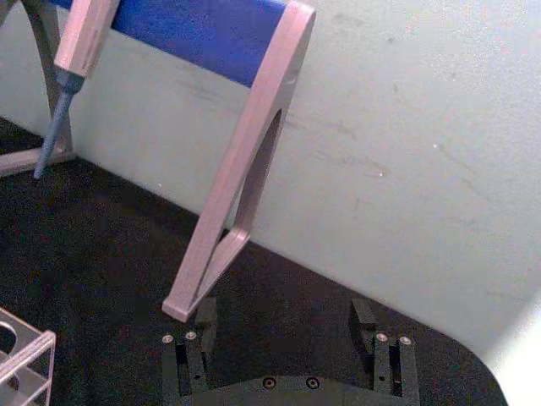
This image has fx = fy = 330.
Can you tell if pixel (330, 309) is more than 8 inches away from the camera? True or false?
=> True
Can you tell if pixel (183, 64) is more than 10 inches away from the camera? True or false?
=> True
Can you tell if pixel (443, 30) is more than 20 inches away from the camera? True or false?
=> False
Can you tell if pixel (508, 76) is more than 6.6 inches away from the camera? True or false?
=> True
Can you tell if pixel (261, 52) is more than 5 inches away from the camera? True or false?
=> True
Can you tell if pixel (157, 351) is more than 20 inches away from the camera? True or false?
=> False
